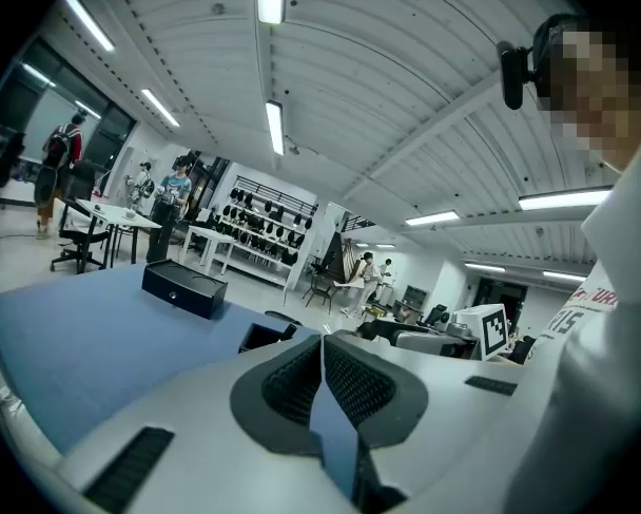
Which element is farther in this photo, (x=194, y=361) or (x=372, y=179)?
(x=372, y=179)

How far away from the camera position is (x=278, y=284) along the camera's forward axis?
146.29 inches

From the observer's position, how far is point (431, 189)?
7.400ft

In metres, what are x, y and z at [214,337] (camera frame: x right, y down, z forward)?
(-0.266, 0.202, 0.331)

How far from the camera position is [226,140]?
9.697 feet

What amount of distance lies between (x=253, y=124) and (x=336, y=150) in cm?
155.5

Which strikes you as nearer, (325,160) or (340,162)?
(340,162)

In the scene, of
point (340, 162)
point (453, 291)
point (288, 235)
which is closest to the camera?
point (340, 162)

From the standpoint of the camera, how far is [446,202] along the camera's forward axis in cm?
235.3

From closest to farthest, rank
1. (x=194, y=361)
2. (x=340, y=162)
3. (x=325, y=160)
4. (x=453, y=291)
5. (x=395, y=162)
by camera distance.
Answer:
(x=194, y=361) → (x=395, y=162) → (x=340, y=162) → (x=325, y=160) → (x=453, y=291)

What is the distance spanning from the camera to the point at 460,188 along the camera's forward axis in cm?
184.7

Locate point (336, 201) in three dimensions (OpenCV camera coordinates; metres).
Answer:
(0.429, -1.468, 4.031)

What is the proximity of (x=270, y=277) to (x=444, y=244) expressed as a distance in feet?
15.499

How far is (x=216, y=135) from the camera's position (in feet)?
9.092

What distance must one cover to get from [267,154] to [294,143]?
3.825ft

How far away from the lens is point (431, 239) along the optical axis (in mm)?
4028

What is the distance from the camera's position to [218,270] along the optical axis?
287.4cm

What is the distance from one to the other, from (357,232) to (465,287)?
3.980 meters

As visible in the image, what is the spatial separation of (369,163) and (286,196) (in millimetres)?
3718

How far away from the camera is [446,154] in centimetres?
146.4

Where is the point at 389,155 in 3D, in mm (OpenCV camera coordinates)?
(958, -1408, 1897)

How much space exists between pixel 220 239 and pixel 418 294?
4.986 meters
